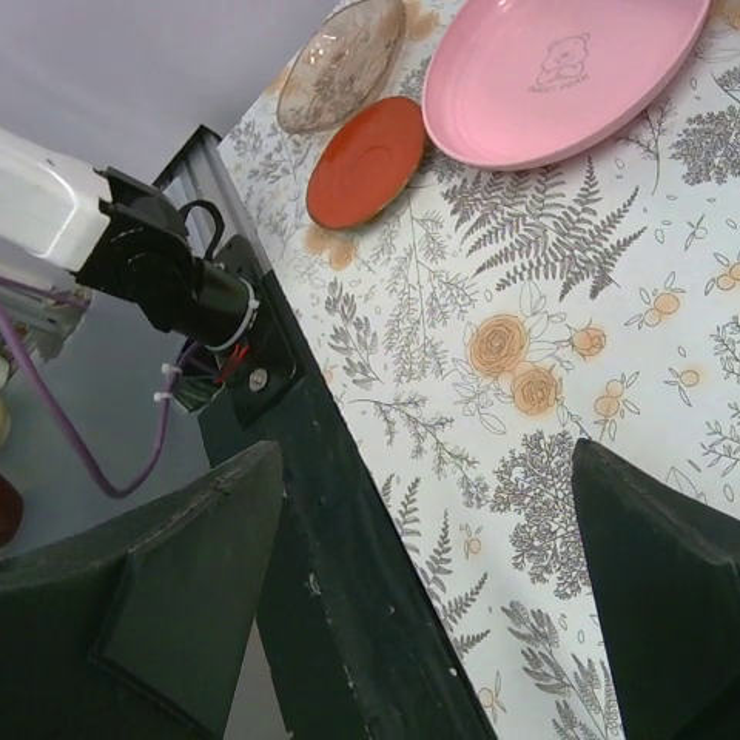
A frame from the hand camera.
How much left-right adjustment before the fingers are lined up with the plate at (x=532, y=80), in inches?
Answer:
right: 2.7
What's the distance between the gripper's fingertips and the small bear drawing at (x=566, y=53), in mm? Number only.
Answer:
360
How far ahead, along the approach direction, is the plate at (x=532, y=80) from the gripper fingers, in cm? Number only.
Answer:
34.0
